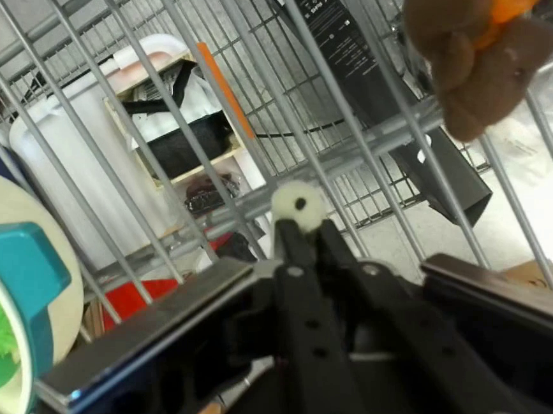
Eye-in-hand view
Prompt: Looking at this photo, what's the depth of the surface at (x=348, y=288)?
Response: About 0.130 meters.

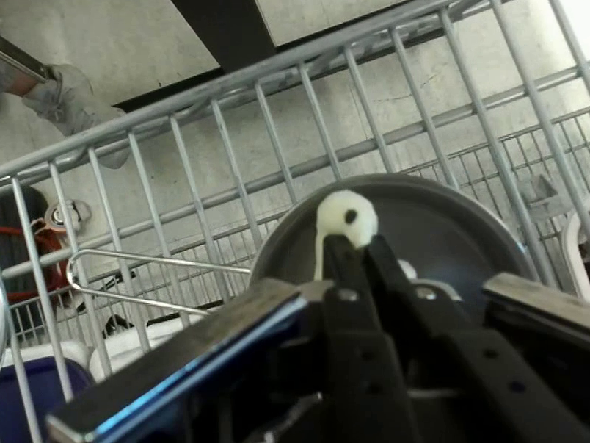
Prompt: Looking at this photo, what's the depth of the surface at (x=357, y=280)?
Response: About 0.136 meters.

